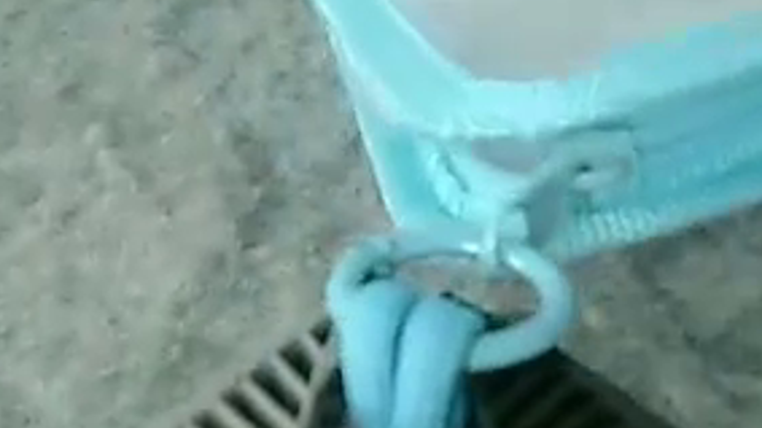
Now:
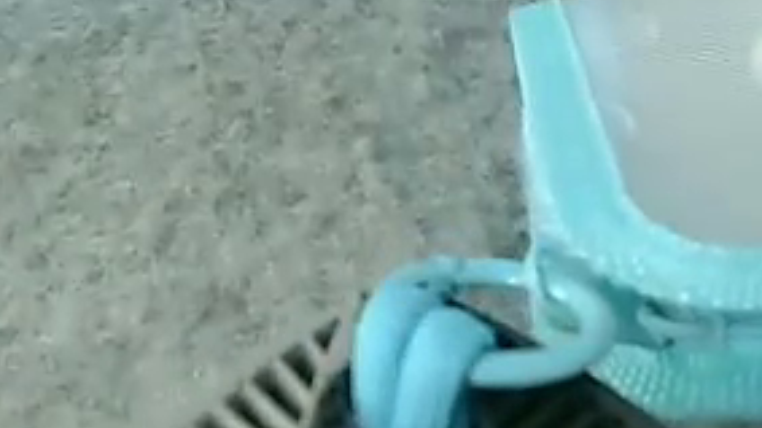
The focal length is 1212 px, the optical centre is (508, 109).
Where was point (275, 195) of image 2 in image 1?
[14, 195]
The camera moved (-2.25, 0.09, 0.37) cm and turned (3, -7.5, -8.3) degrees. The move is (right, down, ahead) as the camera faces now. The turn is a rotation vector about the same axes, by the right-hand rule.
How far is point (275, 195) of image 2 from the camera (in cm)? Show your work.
Match in image 1: (14, 195)
Lens distortion: small
Corrected for the turn = (14, 195) rotated by (-3, 7.5, 8.3) degrees = (177, 195)
Disparity in x = 177 - 275 = -98 px
Pixels from centre = 177 - 508 = -331 px
Depth = (focal length * move right - pixels from centre * move ahead) / disparity = (1212 * (-2.25) - (-331) * 0.37) / (-98) = (-2727 - (-122.47)) / (-98) = -2604.53 / (-98) = 26.6 cm
